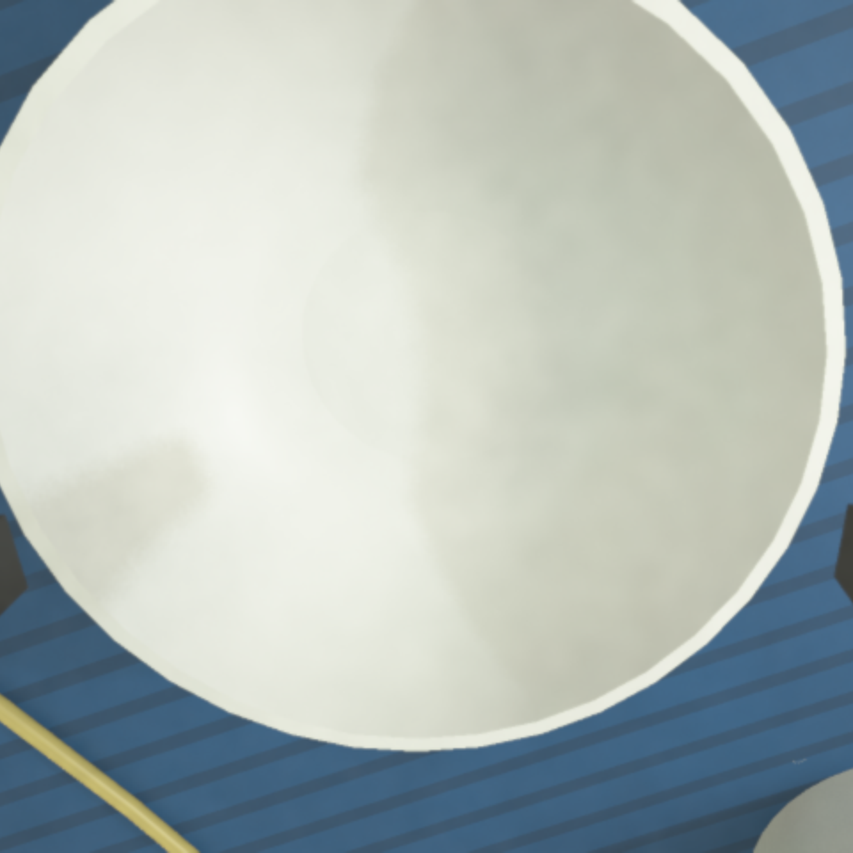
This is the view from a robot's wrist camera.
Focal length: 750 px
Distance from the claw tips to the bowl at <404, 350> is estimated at 0.075 meters.
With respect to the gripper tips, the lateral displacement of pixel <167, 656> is 0.051 meters left.
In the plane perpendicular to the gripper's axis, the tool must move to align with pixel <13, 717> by 0.115 meters left and 0.090 meters down.
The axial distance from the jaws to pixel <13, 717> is 0.064 meters.
